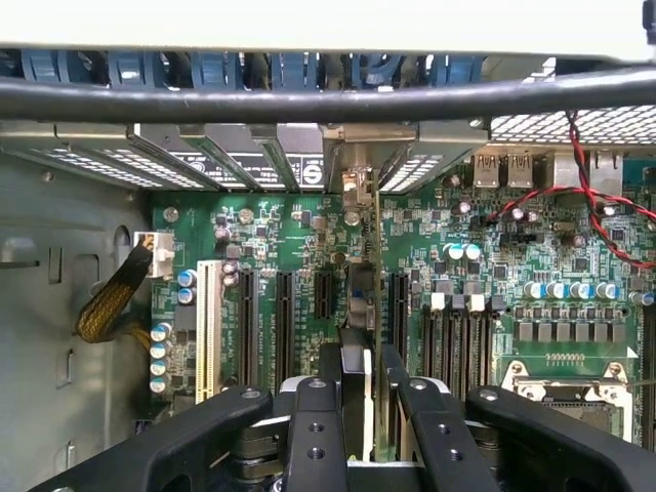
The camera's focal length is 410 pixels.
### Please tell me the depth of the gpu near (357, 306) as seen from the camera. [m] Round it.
Looks like 0.16 m.

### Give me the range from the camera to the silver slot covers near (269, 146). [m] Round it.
I'd say 0.13 m.

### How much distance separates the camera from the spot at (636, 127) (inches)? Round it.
Depth: 6 in.

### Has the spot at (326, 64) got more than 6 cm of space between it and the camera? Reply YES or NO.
YES

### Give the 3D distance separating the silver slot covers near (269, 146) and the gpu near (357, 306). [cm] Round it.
My estimate is 7 cm.

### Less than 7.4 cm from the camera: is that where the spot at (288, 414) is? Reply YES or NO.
NO

